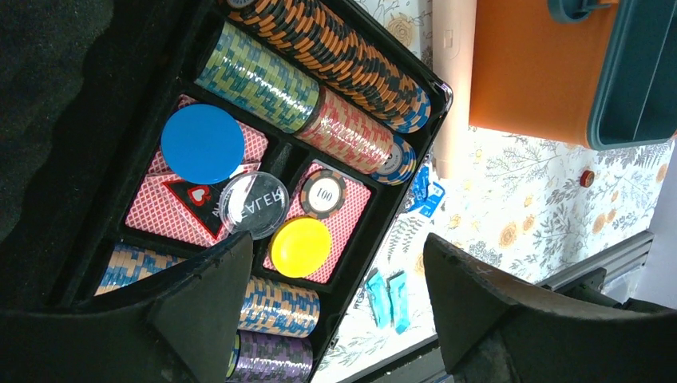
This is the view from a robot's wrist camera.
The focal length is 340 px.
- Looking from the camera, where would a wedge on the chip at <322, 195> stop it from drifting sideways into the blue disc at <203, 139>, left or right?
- Left.
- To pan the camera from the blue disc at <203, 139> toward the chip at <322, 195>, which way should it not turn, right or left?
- Left.
